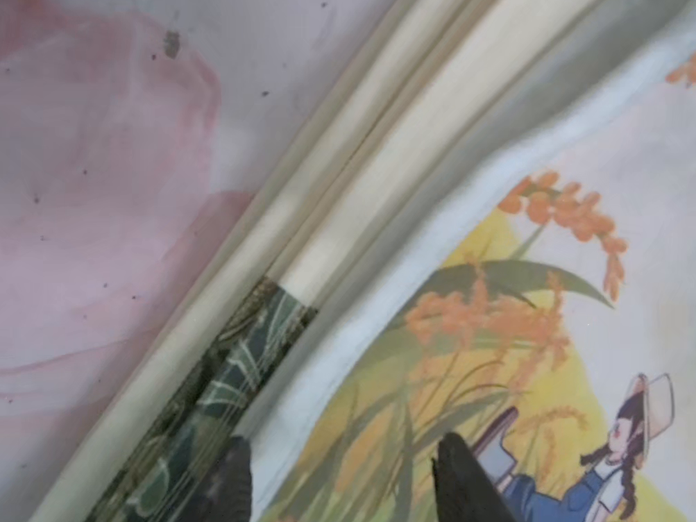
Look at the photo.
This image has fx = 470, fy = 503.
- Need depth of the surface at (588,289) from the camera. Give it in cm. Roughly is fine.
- ~17 cm.
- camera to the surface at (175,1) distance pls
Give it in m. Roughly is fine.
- ~0.11 m.
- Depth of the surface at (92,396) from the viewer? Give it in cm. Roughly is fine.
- ~13 cm.
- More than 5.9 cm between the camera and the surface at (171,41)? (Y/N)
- Y.
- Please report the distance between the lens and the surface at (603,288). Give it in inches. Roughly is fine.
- ~7 in.
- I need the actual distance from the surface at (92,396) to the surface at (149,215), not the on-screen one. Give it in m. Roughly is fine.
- ~0.05 m.
